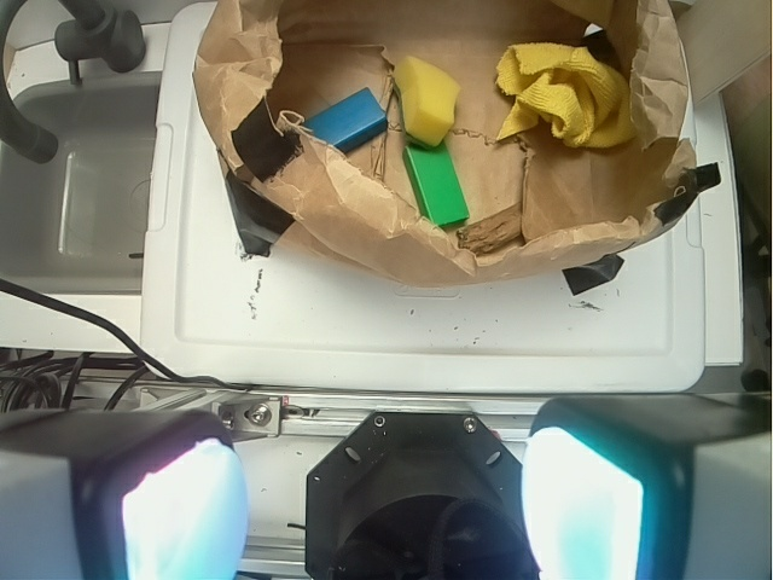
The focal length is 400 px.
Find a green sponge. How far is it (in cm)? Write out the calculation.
Position in the image: (436, 184)
Edge pixels: (423, 146), (450, 226)
Size in the image = √((450 - 423)² + (226 - 146)²) = 84 px
Real size ≈ 5.8 cm
Distance = focal length × real size / size in the image = 400 × 5.8 / 84 = 27.6 cm
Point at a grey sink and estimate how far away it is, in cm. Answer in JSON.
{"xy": [73, 195], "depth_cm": 32.6}
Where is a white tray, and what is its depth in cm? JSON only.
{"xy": [364, 328], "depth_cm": 27.7}
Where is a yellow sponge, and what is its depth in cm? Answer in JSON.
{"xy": [429, 99], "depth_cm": 24.8}
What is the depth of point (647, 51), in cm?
18.4
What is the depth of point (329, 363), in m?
0.276
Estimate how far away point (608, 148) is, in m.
0.274
